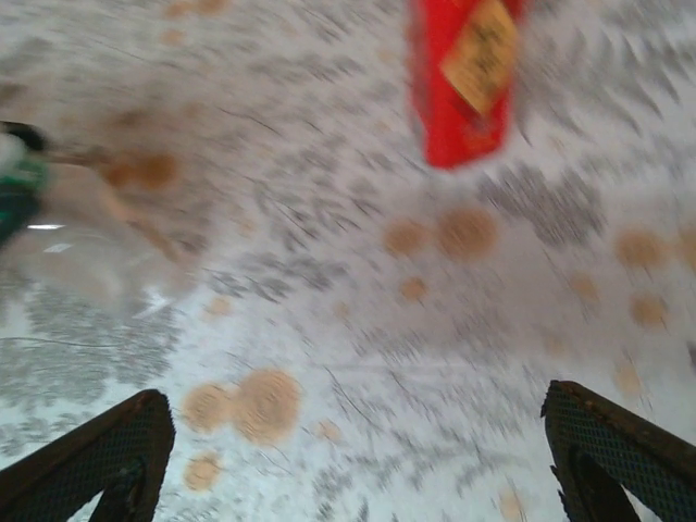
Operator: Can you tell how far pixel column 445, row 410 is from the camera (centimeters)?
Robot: It's about 24.7 centimeters away.
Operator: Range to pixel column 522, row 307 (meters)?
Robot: The camera is 0.260 meters from pixel column 522, row 307.
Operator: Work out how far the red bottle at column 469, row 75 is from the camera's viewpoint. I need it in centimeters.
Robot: The camera is 22.1 centimeters from the red bottle at column 469, row 75.
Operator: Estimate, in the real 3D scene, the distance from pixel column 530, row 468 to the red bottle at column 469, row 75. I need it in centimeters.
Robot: Approximately 21.3 centimeters.
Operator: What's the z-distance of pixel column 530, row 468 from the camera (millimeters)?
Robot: Roughly 228 millimeters.
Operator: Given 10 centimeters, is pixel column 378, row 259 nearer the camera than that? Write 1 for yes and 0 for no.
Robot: 0
